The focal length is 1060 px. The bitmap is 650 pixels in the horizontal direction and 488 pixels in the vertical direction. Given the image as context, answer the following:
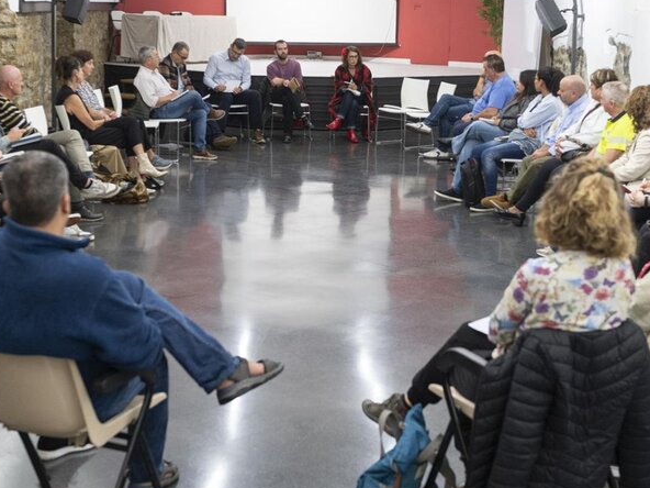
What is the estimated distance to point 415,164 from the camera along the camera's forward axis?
452 inches

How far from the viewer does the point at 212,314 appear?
19.2 feet

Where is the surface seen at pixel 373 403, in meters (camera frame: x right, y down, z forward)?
(0.19, 0.62, 4.10)

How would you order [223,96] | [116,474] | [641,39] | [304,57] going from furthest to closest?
[304,57] → [223,96] → [641,39] → [116,474]

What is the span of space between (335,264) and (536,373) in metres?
4.10

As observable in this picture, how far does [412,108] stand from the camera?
40.7 ft

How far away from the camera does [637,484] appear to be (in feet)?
10.6

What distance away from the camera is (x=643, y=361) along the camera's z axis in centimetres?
309

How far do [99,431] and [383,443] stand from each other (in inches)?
55.3

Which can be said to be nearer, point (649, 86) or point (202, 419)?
point (202, 419)

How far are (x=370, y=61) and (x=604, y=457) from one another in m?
15.9

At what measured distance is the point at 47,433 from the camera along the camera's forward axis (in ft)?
10.3

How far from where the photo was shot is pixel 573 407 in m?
3.01

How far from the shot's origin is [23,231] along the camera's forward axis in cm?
295

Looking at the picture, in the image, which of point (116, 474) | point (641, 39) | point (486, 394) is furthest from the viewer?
point (641, 39)

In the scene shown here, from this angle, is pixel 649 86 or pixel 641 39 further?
pixel 641 39

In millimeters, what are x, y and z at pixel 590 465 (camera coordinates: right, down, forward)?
(775, 647, 3093)

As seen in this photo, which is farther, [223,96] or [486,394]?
[223,96]

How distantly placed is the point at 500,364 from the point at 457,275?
12.4ft

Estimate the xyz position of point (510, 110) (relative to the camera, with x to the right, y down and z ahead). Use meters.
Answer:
(1.70, -1.22, 9.65)

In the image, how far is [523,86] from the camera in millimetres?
9622

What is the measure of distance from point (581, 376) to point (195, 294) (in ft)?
11.7

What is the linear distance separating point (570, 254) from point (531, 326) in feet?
0.80
